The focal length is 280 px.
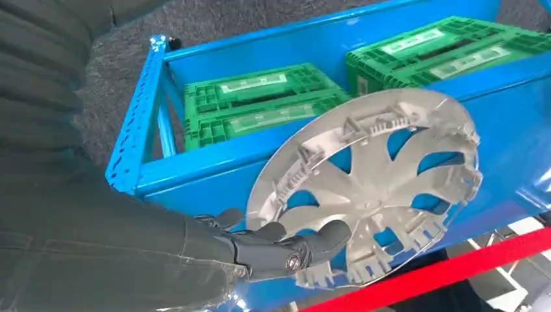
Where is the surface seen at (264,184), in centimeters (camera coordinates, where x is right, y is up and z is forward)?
(-1.3, -3.2, 33.8)

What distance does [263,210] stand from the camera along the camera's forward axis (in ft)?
1.161

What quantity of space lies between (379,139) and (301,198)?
0.127 m

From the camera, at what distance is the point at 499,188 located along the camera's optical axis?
0.505 meters

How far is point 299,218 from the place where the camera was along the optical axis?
1.285 feet

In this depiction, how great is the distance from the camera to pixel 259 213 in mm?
357

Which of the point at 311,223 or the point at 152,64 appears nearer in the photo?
the point at 311,223

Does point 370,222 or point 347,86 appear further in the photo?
point 347,86

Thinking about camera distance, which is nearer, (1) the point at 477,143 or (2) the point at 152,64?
(1) the point at 477,143

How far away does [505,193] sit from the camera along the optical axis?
52.1cm

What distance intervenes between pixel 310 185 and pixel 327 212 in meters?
0.068

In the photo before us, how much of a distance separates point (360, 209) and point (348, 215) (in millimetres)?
21

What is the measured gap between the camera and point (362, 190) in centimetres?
39.9

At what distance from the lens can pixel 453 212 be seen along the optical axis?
491 mm

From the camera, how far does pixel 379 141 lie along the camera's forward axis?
348 mm

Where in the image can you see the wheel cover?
[377, 188]

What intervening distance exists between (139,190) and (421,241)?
0.475 m

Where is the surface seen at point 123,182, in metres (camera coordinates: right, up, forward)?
(-0.178, -0.029, 0.327)
